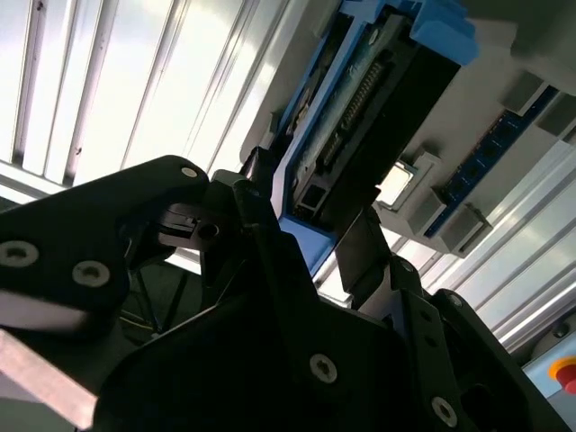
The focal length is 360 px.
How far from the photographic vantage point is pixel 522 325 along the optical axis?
0.379m

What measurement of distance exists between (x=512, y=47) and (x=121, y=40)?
0.755ft

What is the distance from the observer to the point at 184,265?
33.9 cm

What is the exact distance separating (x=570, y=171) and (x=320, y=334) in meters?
0.312

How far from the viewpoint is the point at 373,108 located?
0.102 meters

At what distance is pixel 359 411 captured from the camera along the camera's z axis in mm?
66

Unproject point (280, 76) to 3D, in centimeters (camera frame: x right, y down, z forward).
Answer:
(-0.4, -9.4, 24.3)

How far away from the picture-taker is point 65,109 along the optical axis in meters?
0.264

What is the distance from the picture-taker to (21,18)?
0.763 ft

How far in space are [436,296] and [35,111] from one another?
0.984 ft

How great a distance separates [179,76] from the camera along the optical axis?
9.86 inches

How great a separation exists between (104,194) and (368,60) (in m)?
0.081

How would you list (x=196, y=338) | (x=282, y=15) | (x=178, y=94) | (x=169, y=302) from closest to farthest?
(x=196, y=338) < (x=282, y=15) < (x=178, y=94) < (x=169, y=302)

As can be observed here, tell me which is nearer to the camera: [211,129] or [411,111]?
[411,111]

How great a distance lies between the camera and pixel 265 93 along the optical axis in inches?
10.01

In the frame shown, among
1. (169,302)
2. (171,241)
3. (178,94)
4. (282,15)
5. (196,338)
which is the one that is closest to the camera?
(196,338)

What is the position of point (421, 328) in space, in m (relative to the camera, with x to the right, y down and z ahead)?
(0.033, 0.028, 0.086)

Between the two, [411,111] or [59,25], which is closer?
[411,111]

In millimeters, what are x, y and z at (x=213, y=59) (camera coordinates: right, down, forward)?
(-50, -106, 244)

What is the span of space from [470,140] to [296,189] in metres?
0.198

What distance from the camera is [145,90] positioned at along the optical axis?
10.08 inches

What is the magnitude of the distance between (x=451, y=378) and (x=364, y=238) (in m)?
0.062

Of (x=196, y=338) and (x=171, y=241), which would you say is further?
(x=171, y=241)
